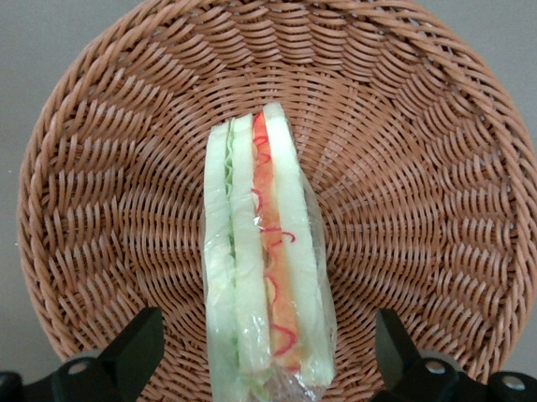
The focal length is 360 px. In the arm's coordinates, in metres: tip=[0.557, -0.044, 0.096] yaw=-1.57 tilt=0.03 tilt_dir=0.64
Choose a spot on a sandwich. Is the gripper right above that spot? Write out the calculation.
Sandwich: pixel (267, 268)
Where the gripper would land: (272, 314)
Gap right in the image ≈ 0.000 m
Gap up in the image ≈ 0.024 m
Image right, in the arm's axes = (cos(yaw), sin(yaw)) = (cos(-1.57), sin(-1.57)) = (0.001, -1.000)
Image up, in the arm's axes = (-sin(yaw), cos(yaw)) = (1.000, 0.001)
Move = gap right × image right + gap up × image up = 0.000 × (0.001, -1.000) + 0.024 × (1.000, 0.001) = (0.024, 0.000) m
Goal = tip + move = (0.557, -0.044) + (0.024, 0.000) = (0.581, -0.044) m
Length of the move = √(0.024² + 0.000²) = 0.024 m
Lined up (within 0.02 m)? 0.024 ≥ 0.02, so no
